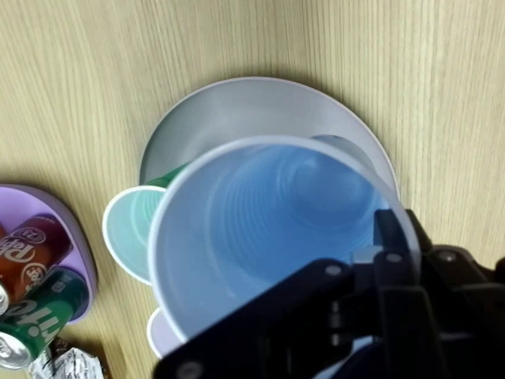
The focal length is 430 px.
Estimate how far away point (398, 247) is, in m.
0.13
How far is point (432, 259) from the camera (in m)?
0.13
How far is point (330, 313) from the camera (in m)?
0.12
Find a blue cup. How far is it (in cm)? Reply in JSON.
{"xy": [267, 207], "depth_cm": 23.6}
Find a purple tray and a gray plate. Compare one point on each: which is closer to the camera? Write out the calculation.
Purple tray: pixel (10, 203), depth ≈ 48.1 cm
Gray plate: pixel (248, 106), depth ≈ 40.3 cm
Comparison: 40.3 < 48.1
Closer: gray plate
